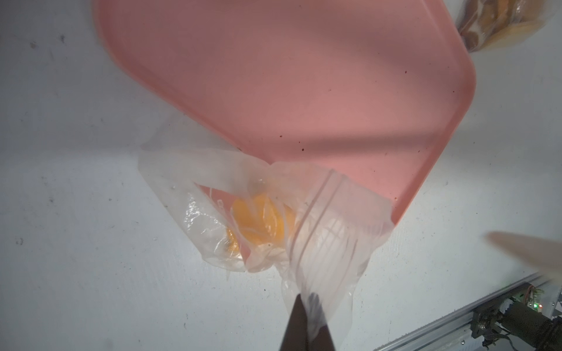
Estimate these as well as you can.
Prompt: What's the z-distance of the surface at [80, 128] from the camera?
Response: 5.4 in

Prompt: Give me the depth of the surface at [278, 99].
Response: 6.8 in

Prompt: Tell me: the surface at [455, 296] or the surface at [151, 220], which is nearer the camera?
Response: the surface at [151, 220]

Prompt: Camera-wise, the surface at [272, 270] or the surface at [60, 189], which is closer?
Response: the surface at [60, 189]

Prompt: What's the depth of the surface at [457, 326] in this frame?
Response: 15.5 in

